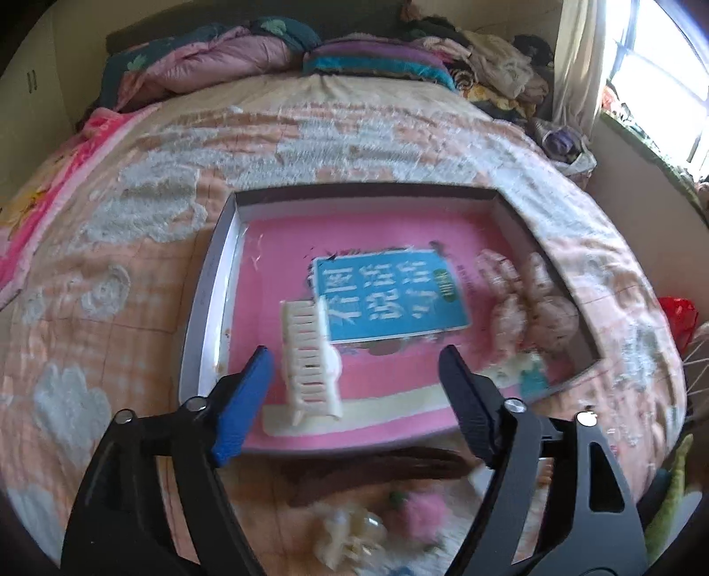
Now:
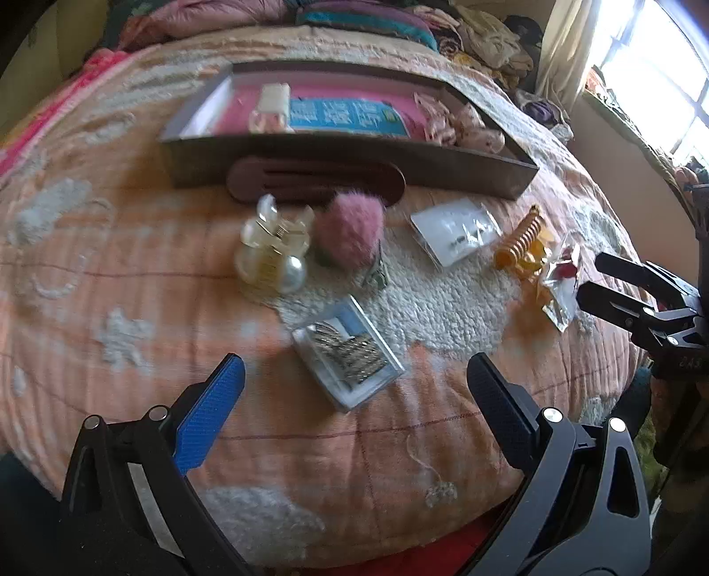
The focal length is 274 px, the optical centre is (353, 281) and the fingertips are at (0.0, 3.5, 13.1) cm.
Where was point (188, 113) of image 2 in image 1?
[199, 333]
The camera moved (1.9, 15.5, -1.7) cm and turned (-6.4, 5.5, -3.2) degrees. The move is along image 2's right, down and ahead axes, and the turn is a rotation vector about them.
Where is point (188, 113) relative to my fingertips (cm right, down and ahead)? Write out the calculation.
In image 1: (199, 333)
Lens distortion: too large to triangulate
Depth by eye ≈ 16.5 cm
Right of the camera ≈ -13.8 cm
Down from the camera ≈ -14.1 cm
Offset = (right, down, depth) − fingertips = (-13.8, -14.1, 16.5) − (0.0, 3.5, 13.1) = (-13.8, -17.6, 3.4) cm
Between the fingers? no
